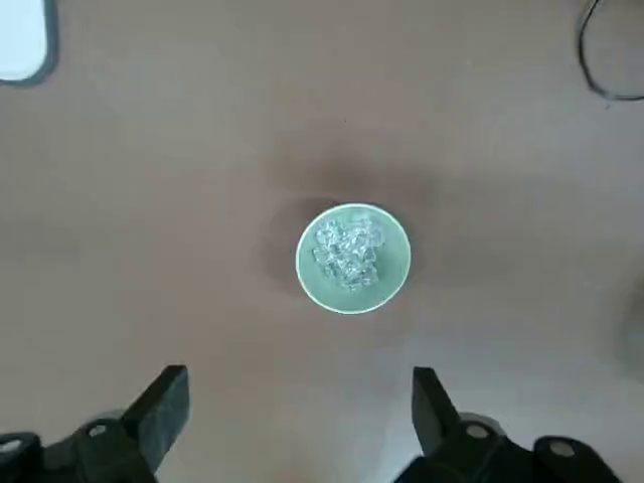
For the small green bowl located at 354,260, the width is 12 cm.
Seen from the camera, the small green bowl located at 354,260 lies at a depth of 43 cm.
